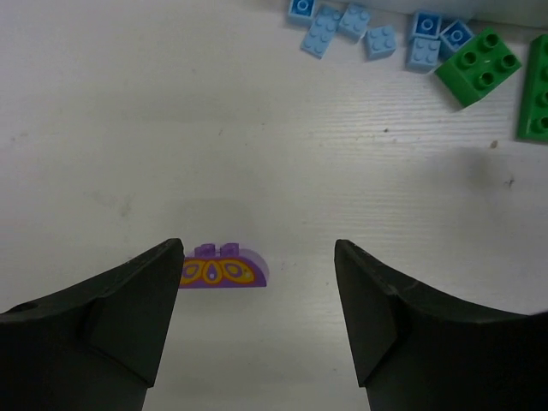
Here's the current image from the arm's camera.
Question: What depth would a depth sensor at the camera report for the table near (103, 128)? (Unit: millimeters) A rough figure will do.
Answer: 230 millimeters

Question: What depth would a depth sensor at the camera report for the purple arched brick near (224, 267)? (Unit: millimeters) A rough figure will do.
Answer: 195 millimeters

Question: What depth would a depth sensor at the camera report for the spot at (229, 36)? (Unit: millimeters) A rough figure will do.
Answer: 224 millimeters

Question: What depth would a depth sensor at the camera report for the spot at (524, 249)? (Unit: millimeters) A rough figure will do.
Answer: 217 millimeters

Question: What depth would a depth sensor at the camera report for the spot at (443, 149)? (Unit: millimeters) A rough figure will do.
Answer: 219 millimeters

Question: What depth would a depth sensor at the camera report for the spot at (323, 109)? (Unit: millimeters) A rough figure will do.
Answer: 222 millimeters

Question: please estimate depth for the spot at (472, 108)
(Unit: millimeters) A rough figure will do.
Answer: 217 millimeters

